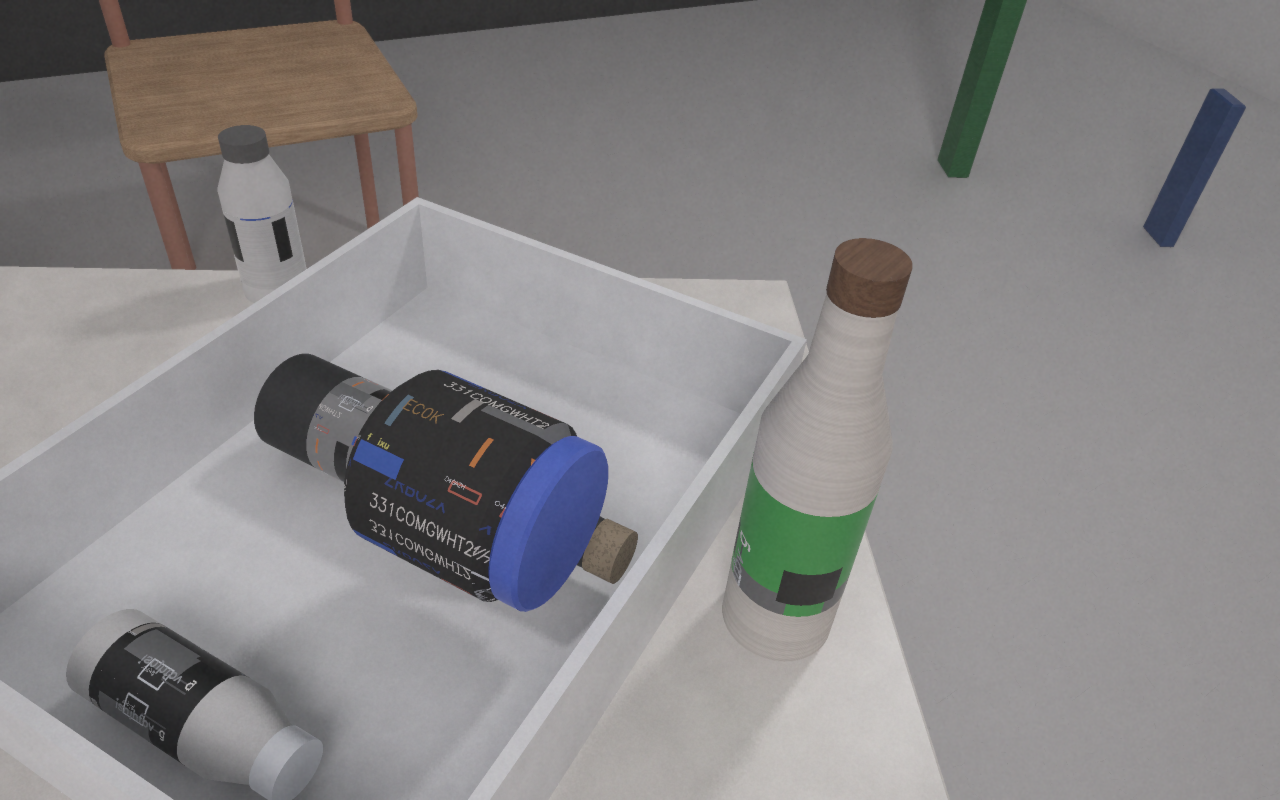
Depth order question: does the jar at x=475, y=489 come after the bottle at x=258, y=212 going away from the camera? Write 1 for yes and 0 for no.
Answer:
0
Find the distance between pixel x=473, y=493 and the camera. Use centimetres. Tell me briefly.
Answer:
Along the camera's viewing axis, pixel x=473, y=493 is 39.7 cm out.
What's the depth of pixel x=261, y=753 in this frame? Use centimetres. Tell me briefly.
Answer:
Looking through the camera, pixel x=261, y=753 is about 39.9 cm away.
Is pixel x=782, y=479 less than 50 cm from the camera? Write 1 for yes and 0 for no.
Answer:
1
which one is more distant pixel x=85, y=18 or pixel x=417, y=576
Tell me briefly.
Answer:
Of pixel x=85, y=18 and pixel x=417, y=576, the camera is farther from pixel x=85, y=18.
